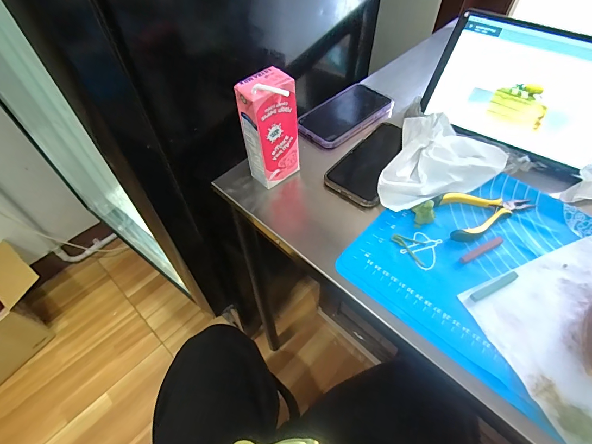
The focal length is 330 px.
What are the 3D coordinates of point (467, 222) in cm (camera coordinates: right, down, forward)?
(20.4, 0.1, 39.3)

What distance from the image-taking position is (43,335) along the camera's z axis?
1.03m

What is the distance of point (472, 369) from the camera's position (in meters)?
0.31

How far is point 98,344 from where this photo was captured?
41.52 inches

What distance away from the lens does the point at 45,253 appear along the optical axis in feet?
3.66

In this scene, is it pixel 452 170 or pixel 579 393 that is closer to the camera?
pixel 579 393

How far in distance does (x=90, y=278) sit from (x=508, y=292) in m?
1.28

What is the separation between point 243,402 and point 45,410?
787 millimetres

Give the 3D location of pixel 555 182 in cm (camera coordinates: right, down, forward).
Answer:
(35.2, -5.3, 44.8)

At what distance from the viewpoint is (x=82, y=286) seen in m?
1.17

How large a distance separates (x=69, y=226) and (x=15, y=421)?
58.5 centimetres

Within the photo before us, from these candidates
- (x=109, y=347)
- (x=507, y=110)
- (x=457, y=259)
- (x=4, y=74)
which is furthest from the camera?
(x=109, y=347)

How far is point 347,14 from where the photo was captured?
732 millimetres

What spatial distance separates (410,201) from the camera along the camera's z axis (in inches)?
15.98

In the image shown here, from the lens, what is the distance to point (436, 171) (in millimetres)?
410

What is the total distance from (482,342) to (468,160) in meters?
0.22

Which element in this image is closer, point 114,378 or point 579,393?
point 579,393

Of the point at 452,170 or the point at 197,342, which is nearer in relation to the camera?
the point at 452,170

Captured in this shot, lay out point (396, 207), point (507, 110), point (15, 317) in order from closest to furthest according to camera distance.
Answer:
point (396, 207) < point (507, 110) < point (15, 317)

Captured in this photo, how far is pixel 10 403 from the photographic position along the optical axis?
0.94 metres

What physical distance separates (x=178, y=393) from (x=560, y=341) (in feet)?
1.70

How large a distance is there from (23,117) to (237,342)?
0.72 meters

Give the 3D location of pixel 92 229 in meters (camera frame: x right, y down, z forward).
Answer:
(-0.745, 0.029, 1.211)
